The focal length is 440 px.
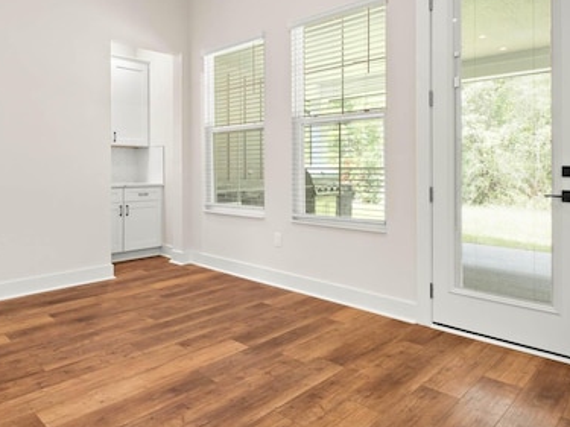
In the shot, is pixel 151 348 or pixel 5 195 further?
pixel 5 195

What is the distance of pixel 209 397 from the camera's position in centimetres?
217

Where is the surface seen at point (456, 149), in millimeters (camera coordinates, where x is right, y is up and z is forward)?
(1094, 428, 3059)

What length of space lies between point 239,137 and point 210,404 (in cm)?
299

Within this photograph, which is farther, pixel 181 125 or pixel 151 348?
pixel 181 125

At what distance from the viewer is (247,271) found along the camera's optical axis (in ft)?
14.7

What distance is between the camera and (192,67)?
4877 millimetres

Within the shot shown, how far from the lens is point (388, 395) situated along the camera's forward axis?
90.0 inches

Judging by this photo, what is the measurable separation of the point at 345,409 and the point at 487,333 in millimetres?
1350

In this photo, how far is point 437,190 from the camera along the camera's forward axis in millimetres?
3155

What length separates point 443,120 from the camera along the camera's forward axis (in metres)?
3.09

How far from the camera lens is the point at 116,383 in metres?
2.23

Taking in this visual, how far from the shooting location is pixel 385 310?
11.4 ft

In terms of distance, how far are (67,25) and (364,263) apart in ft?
11.0

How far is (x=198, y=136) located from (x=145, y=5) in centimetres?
149

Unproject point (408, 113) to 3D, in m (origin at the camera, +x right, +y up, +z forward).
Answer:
(0.85, 0.72, 3.26)

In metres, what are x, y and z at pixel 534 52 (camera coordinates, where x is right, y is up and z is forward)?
(1.44, 0.96, 2.77)

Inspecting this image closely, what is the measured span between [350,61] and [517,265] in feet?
6.15

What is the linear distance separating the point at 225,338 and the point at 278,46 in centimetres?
262

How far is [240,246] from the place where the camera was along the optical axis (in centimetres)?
455

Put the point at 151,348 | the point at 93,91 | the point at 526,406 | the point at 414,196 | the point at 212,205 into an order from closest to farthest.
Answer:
the point at 526,406
the point at 151,348
the point at 414,196
the point at 93,91
the point at 212,205

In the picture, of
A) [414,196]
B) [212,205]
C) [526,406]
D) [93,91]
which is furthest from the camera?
[212,205]

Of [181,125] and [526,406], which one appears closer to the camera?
[526,406]
